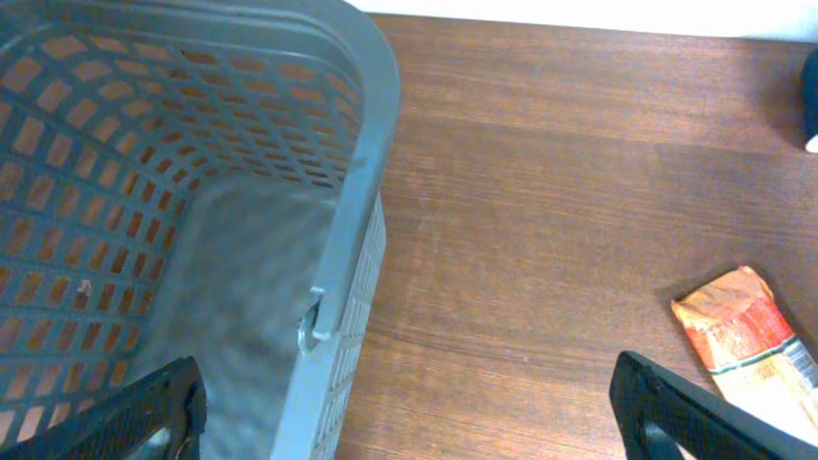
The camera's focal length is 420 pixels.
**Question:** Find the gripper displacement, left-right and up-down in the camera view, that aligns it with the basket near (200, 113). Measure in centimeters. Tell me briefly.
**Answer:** 18.1 centimetres to the left and 0.7 centimetres up.

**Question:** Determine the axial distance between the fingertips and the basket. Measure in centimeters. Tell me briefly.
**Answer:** Looks like 29.2 centimetres.

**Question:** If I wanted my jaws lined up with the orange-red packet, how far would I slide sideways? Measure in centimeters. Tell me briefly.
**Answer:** That's 32.3 centimetres to the right.

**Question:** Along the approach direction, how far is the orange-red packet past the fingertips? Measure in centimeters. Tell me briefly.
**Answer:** I'd say 22.4 centimetres.

